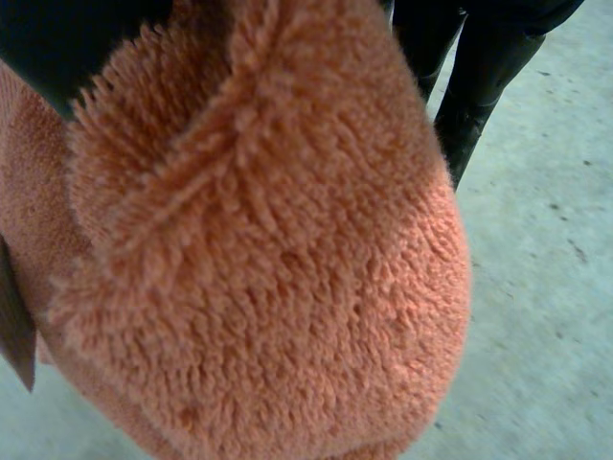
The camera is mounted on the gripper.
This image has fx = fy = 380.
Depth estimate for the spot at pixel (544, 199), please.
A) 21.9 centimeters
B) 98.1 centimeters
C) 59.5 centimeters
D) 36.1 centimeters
C

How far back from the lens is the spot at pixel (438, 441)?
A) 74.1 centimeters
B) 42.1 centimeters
B

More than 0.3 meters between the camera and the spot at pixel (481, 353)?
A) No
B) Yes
B

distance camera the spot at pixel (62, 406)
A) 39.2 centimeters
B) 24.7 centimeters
A

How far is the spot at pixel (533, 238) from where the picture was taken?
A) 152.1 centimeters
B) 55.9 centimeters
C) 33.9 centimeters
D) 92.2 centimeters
B

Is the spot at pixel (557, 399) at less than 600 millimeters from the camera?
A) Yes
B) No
A

